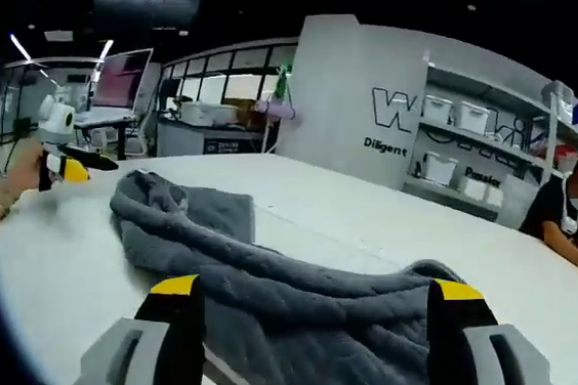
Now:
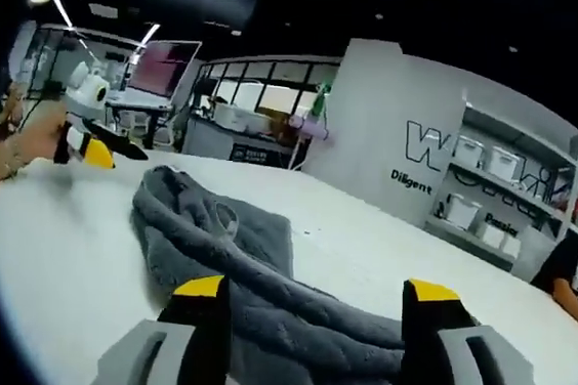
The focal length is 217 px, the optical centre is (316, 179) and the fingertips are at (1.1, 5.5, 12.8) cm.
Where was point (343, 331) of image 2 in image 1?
[286, 281]
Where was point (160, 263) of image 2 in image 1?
[132, 245]
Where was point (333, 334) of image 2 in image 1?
[276, 284]
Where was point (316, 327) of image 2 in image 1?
[259, 278]
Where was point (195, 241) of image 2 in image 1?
[157, 222]
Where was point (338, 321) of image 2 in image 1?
[281, 272]
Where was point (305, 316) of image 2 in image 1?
[250, 270]
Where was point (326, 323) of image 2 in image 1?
[269, 274]
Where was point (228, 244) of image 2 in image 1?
[182, 218]
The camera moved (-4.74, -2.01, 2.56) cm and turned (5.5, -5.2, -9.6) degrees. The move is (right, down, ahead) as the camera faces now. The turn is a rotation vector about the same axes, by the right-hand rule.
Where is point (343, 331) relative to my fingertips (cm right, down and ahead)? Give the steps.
In image 1: (286, 281)
Lens distortion: too large to triangulate
Estimated depth ≈ 14.0 cm
Right of the camera ≈ 2.2 cm
Down from the camera ≈ 12.0 cm
From the fingertips = (right, down, depth) - fingertips = (2.2, 12.0, 14.0) - (1.1, 5.5, 12.8) = (1.1, 6.5, 1.2) cm
Between the fingers? no
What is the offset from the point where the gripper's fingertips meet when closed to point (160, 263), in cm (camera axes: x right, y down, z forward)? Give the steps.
In image 1: (132, 245)
Lens distortion: too large to triangulate
Estimated depth ≈ 13.5 cm
Right of the camera ≈ -12.9 cm
Down from the camera ≈ 6.9 cm
From the fingertips = (right, down, depth) - fingertips = (-12.9, 6.9, 13.5) - (1.1, 5.5, 12.8) = (-14.0, 1.4, 0.7) cm
Between the fingers? no
